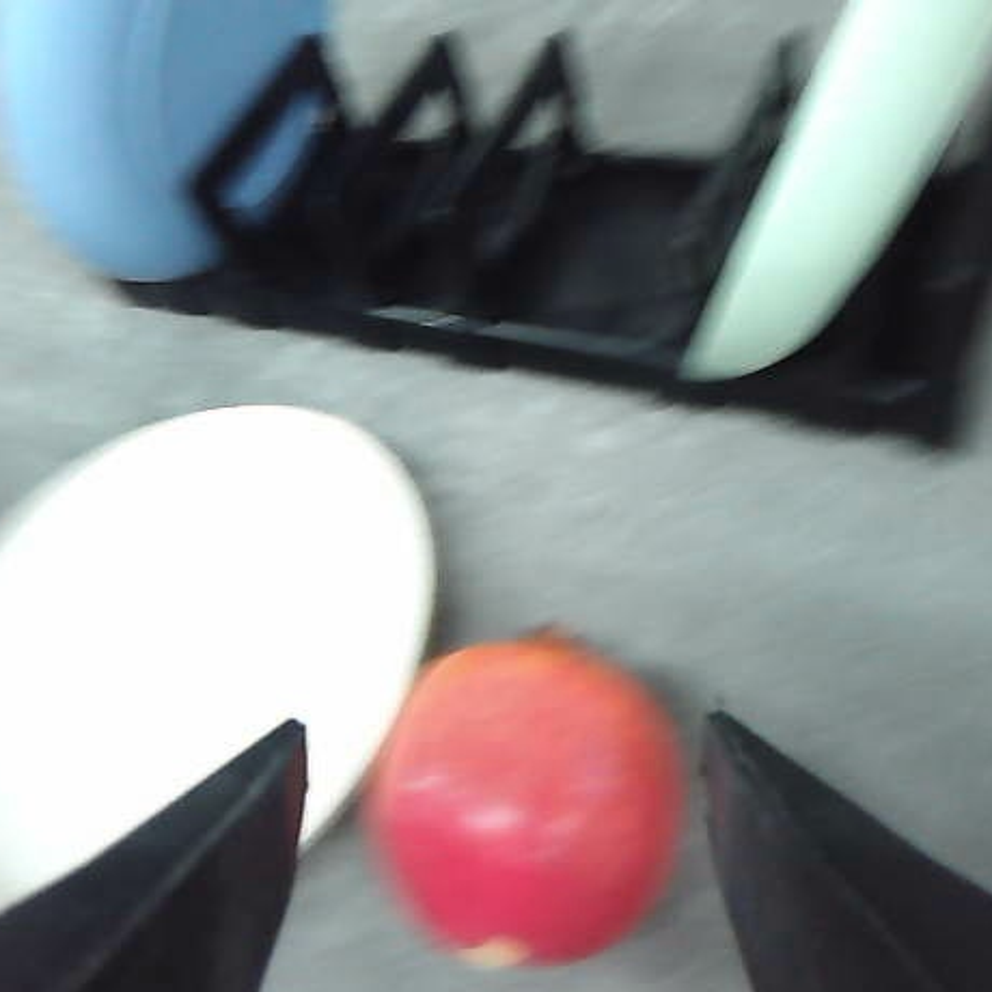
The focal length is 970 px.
1. Going by the picture, should the white plate at (216,581) be shifted left or right to make it more off-centre?
left
2. If the white plate at (216,581) is the target, which direction of camera turn would correct the aim, right or left?
left
